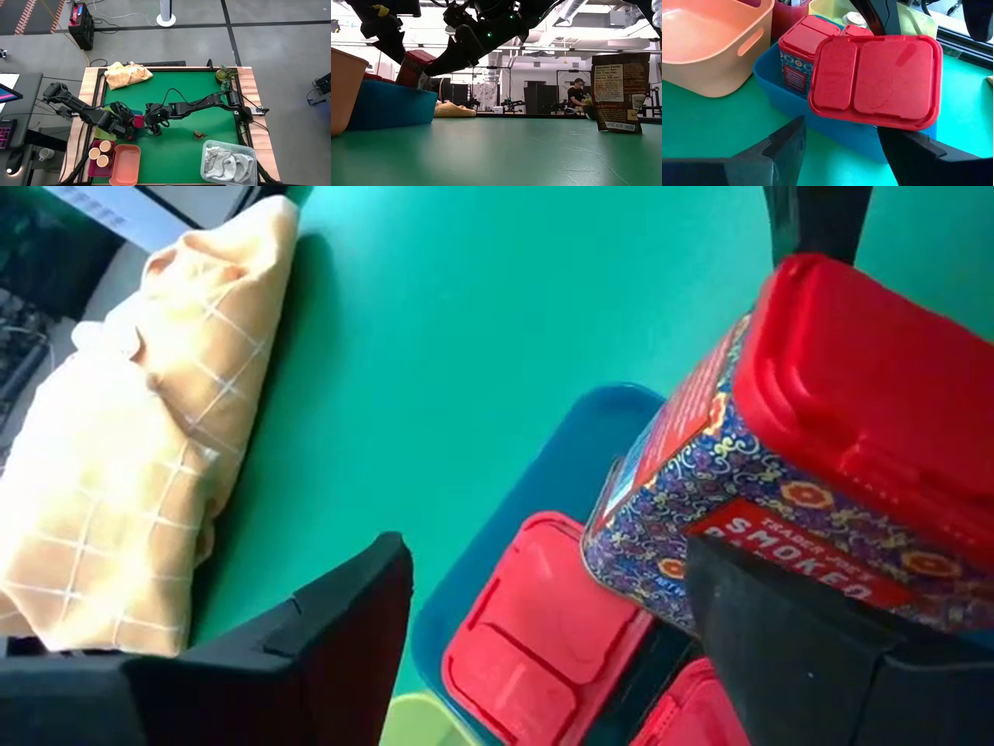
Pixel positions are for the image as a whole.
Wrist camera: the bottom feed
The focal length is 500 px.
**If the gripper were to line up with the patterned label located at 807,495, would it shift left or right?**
The patterned label located at 807,495 lies to the gripper's right.

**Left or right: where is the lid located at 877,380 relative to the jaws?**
For alignment with the lid located at 877,380, the direction of travel is right.

